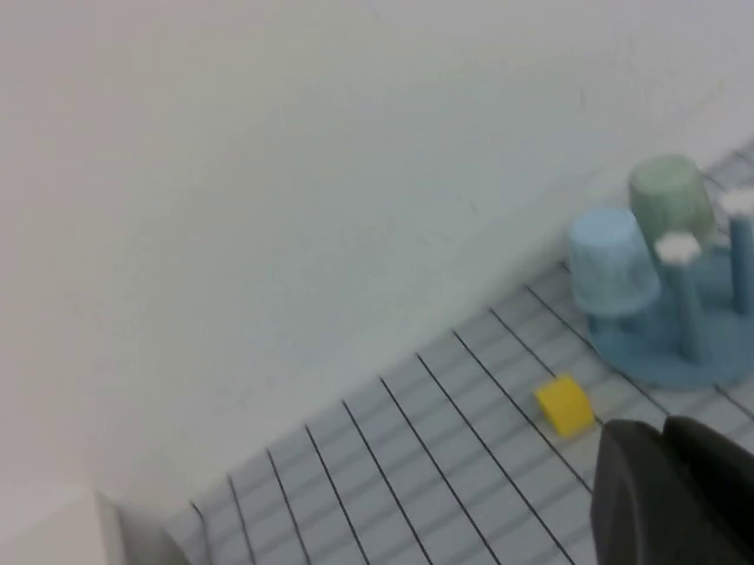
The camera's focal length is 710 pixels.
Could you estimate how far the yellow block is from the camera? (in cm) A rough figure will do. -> 62 cm
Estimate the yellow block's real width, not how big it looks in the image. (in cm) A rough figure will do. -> 4 cm
